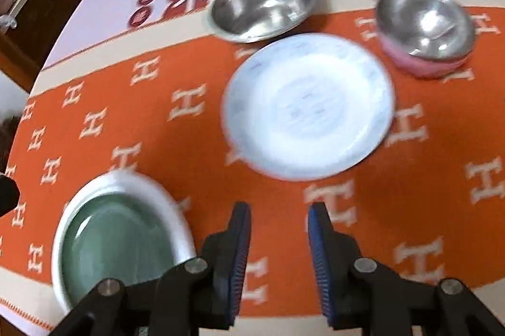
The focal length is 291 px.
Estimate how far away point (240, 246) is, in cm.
9.2
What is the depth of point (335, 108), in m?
0.31
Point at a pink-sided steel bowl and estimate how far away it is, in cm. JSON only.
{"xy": [425, 31], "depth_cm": 30.1}
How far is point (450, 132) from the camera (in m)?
0.28
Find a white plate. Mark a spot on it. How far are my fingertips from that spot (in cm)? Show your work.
Where the fingertips would meet: at (281, 213), depth ≈ 12.9 cm
White plate: at (309, 104), depth ≈ 32.0 cm
Forward = object depth - fingertip depth = 32.0 - 12.9 = 19.1 cm
Right of the fingertips ≈ 3.3 cm
Down from the fingertips ≈ -6.9 cm
Distance = sqrt(forward^2 + right^2 + down^2) = sqrt(19.1^2 + 3.3^2 + (-6.9)^2) = 20.6 cm
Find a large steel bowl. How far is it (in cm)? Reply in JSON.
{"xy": [261, 7], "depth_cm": 40.2}
